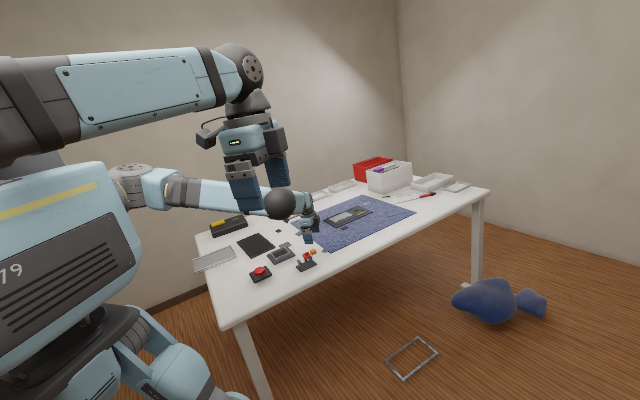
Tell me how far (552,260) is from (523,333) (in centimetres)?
84.4

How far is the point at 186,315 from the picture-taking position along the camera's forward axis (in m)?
2.270

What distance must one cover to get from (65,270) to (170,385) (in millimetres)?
485

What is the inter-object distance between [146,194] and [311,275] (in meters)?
0.730

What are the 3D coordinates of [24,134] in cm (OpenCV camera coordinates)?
(-21.5, -4.8, 19.9)

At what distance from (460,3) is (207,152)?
2.482m

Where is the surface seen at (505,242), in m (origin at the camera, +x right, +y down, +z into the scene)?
(1.626, 0.373, 2.396)

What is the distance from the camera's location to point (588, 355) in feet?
4.580

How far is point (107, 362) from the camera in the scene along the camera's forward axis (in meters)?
0.717

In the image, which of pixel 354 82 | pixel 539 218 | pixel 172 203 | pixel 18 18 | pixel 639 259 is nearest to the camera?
pixel 172 203

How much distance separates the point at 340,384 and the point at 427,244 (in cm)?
153.8

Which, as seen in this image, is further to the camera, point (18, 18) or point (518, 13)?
point (518, 13)

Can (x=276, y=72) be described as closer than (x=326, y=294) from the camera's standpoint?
No

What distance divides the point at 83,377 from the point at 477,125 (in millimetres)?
2970

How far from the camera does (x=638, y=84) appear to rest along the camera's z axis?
161.6 centimetres

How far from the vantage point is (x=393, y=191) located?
1.984 meters

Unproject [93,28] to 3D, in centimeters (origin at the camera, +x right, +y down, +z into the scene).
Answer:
(-149.1, -112.9, 179.9)

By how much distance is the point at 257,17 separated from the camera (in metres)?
2.255

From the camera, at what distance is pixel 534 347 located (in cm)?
148.6

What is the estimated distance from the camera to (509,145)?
2341 millimetres

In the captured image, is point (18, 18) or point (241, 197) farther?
point (18, 18)

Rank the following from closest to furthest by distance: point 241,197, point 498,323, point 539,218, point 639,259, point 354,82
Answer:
point 241,197
point 498,323
point 639,259
point 539,218
point 354,82

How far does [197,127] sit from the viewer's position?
2.220m
